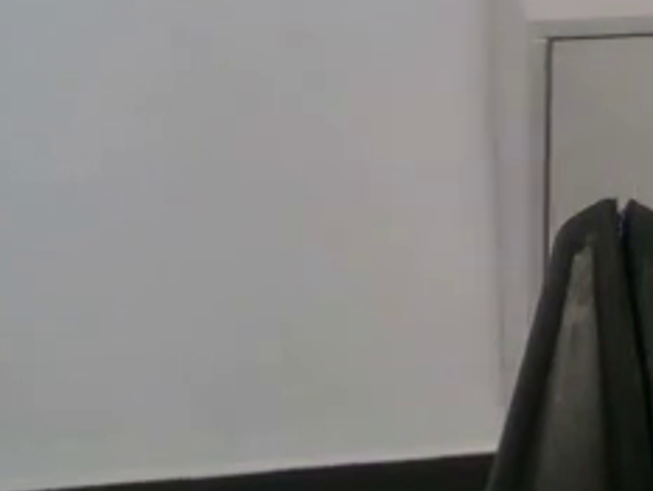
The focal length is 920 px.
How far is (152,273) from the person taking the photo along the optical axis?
0.957 meters

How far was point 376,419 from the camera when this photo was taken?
108.9 centimetres

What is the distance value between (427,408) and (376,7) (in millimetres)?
504

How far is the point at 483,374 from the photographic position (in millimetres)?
1031

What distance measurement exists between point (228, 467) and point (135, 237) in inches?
14.08

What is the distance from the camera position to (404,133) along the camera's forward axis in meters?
0.832

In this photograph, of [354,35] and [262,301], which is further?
[262,301]

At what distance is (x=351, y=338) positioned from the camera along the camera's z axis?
1002mm

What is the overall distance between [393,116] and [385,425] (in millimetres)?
427

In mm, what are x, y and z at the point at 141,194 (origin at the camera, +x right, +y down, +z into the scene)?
(-161, -45, 897)

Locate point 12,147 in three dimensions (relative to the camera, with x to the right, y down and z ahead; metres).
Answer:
(-0.261, -0.083, 0.874)

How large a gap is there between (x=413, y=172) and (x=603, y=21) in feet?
1.449

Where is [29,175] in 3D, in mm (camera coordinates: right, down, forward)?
(-253, -61, 893)

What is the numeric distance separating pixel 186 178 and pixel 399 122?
202mm

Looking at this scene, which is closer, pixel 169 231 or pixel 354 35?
pixel 354 35

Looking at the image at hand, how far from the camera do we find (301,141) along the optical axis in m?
0.846

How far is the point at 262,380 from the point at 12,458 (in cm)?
31.6

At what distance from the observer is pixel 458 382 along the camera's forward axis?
1045 millimetres

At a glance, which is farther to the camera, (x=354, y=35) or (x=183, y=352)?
(x=183, y=352)

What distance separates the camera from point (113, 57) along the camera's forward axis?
810 mm

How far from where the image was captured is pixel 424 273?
93.7 centimetres
